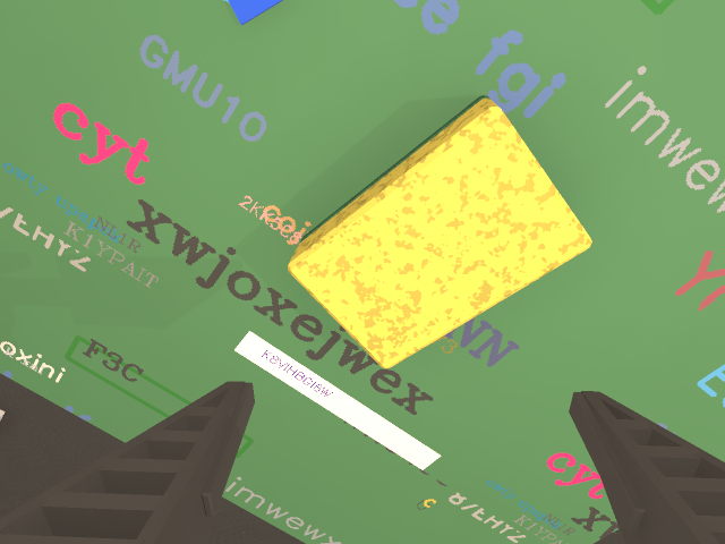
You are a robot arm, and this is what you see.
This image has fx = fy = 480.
Does the sponge at (438, 237) fall at a range of less than 290 mm from the camera? Yes or no? Yes.
Does the point at (667, 415) fall at a range of less than 100 mm from the camera? Yes or no? No.
Does the point at (304, 164) fall at a range of less than 76 mm from the camera? Yes or no? No.
